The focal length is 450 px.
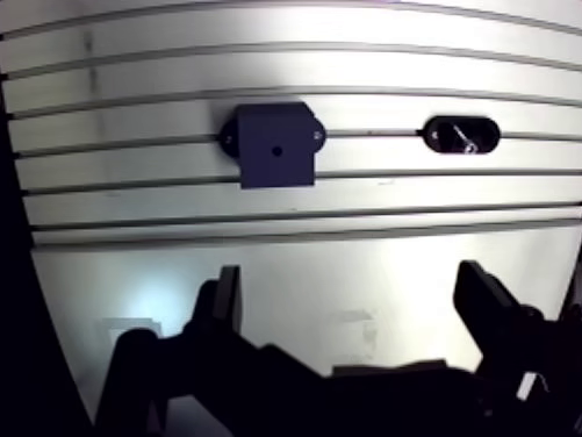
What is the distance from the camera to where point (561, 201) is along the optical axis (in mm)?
568

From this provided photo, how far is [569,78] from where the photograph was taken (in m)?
0.49

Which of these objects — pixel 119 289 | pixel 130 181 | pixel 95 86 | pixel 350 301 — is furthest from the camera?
pixel 350 301

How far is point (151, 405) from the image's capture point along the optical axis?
0.09 metres

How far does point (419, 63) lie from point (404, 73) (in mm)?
23

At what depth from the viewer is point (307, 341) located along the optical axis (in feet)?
1.99

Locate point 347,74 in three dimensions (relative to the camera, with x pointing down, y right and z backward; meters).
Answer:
(-0.159, 0.064, -0.476)

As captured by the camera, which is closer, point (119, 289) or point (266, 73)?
point (266, 73)

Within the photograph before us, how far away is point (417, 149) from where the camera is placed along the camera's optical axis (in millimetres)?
519

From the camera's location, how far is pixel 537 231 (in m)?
0.57

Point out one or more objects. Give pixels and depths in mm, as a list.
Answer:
- block (275, 164): 439 mm
- table (304, 63): 466 mm
- bolt (466, 141): 477 mm
- black cradle (437, 131): 500 mm

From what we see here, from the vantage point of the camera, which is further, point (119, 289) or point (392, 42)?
point (119, 289)

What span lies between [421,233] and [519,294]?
21.3cm

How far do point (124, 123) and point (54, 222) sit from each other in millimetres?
165

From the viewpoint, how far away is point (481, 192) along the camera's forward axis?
0.55 metres

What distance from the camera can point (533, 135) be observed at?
529mm

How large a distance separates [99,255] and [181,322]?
143 mm

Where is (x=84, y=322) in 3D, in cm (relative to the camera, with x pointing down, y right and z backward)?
(14.5, -28.7, -56.2)
